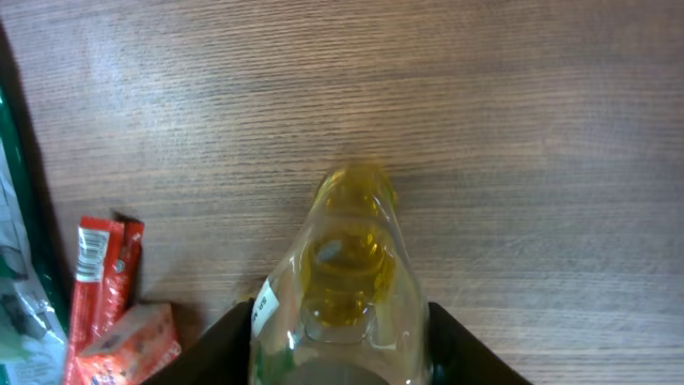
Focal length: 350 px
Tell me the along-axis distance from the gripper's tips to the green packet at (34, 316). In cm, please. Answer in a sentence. The forward distance from the fingertips along the approach axis to the green packet at (34, 316) is 9.3 centimetres.
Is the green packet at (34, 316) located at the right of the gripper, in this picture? no
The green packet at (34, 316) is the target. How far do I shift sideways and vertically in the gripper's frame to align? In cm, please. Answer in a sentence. It's 19.4 centimetres to the left and 9.2 centimetres down in the gripper's frame.
